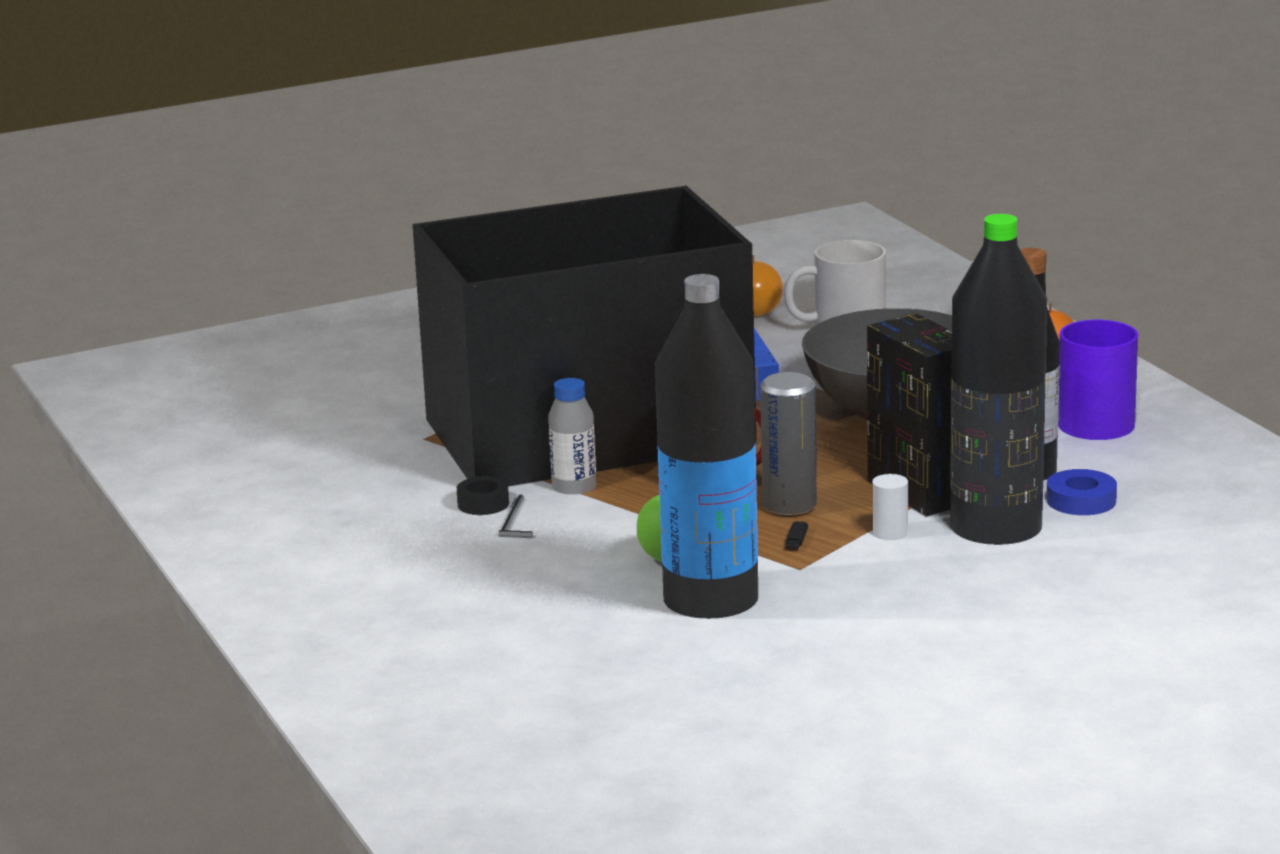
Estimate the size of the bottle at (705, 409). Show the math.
Physical size ≈ 31.9 cm
Edges: (702, 274), (710, 618)
Apparent size = √((710 - 702)² + (618 - 274)²) = 344 px
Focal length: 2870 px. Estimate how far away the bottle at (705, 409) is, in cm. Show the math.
Depth = focal length · physical size / apparent size = 2870 · 31.9 / 344 = 266.1 cm
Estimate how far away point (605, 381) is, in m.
2.878
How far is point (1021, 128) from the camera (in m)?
6.897
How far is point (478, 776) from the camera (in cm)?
235.9
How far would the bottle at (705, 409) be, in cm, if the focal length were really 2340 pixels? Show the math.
Depth = focal length · physical size / apparent size = 2340 · 31.9 / 344 = 217.0 cm
